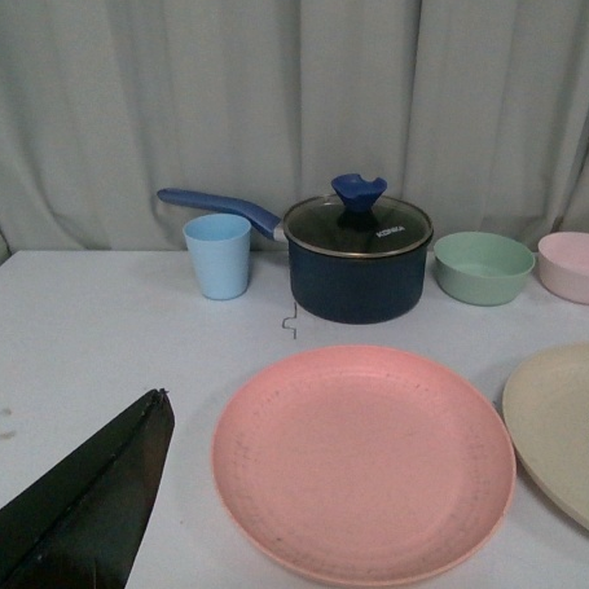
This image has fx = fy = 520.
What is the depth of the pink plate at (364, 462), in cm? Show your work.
Real size ~ 22.1 cm
Edges: (212, 466), (514, 466)
Size in pixels = 514 - 212 = 302 px
Distance = focal length * real size / size in pixels = 520 * 22.1 / 302 = 38.1 cm
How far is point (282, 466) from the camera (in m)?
0.404
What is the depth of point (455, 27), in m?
0.535
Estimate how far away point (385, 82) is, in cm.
57.4
